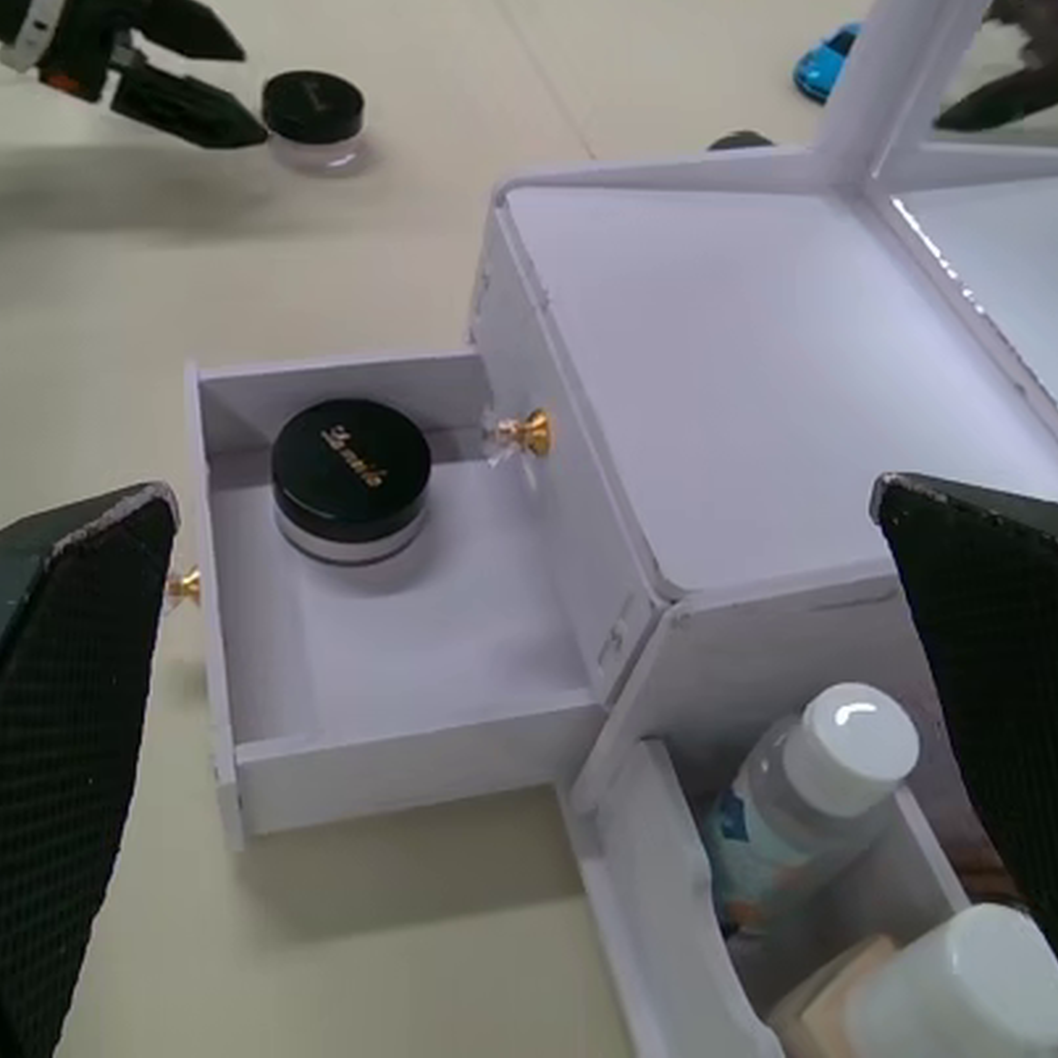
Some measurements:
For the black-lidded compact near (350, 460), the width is 4.9 cm.
